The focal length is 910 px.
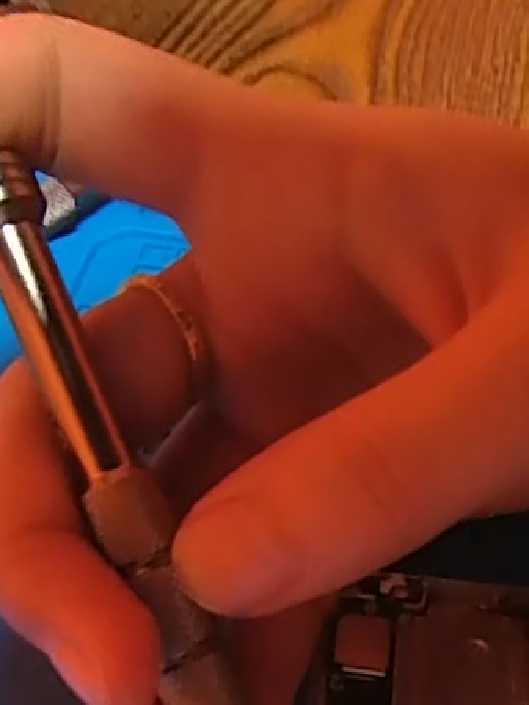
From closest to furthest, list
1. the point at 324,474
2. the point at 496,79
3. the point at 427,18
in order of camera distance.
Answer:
the point at 324,474 < the point at 496,79 < the point at 427,18

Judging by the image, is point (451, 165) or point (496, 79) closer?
point (451, 165)

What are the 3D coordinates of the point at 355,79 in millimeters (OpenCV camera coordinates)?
(27, -78, 277)

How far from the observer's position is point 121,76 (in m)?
0.12

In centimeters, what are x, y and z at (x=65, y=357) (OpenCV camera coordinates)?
(-2.4, 0.1, 11.2)

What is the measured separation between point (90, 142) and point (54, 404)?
1.28 inches

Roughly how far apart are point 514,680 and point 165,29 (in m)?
0.24

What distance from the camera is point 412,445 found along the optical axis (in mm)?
98

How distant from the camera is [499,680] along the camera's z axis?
0.13 m

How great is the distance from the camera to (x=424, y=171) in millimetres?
113

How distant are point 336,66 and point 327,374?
171mm

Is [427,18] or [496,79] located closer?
[496,79]

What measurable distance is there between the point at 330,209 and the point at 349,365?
2.8 cm

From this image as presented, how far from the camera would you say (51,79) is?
114mm

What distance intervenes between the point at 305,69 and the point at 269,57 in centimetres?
1.2

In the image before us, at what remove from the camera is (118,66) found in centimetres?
11.5

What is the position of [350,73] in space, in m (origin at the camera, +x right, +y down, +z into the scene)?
(0.025, -0.080, 0.278)

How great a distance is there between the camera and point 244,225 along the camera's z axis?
117 mm

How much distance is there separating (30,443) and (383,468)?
0.139ft

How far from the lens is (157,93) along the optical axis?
11.4 centimetres

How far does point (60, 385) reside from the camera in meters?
0.11

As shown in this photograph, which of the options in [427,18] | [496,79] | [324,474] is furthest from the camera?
[427,18]

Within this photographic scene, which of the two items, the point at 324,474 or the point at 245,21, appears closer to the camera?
the point at 324,474
